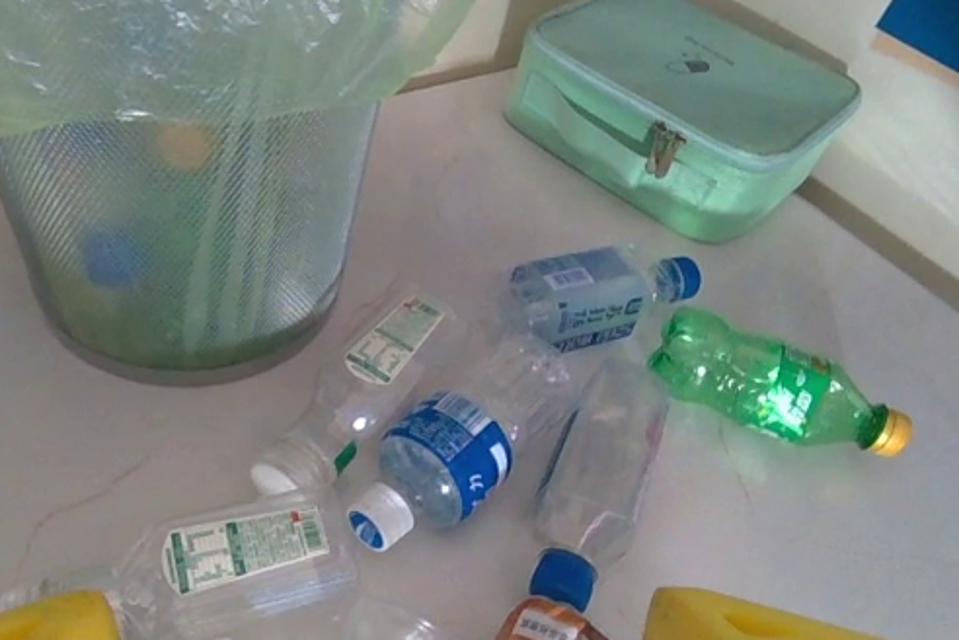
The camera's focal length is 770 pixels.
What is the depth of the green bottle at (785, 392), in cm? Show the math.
Physical size ~ 16.0 cm
Edges: (663, 343), (907, 442)
Apparent size = sqrt((907 - 663)**2 + (442 - 343)**2) = 263 px
Distance from the camera = focal length * physical size / apparent size = 770 * 16.0 / 263 = 46.8 cm
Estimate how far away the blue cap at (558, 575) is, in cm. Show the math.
Physical size ~ 2.9 cm
Edges: (537, 568), (592, 587)
Apparent size = sqrt((592 - 537)**2 + (587 - 568)**2) = 58 px
Distance from the camera = focal length * physical size / apparent size = 770 * 2.9 / 58 = 38.5 cm
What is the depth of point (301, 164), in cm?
38.3
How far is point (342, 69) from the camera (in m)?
0.33
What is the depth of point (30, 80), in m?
0.30
